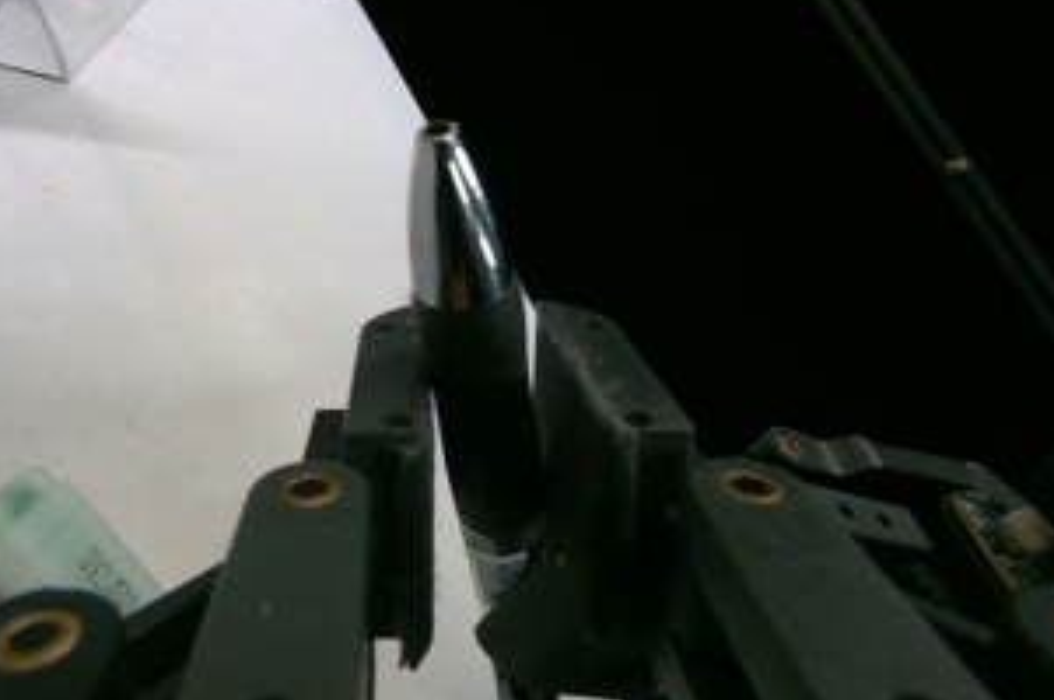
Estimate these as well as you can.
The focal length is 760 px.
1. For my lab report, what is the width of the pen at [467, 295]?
Best guess: 1.2 cm.
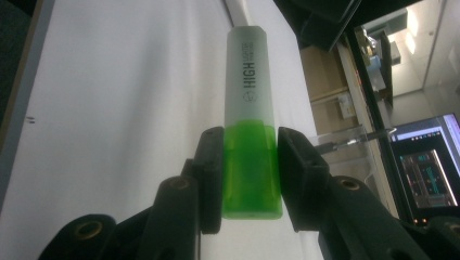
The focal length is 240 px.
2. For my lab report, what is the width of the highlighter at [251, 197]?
Best guess: 1.9 cm.
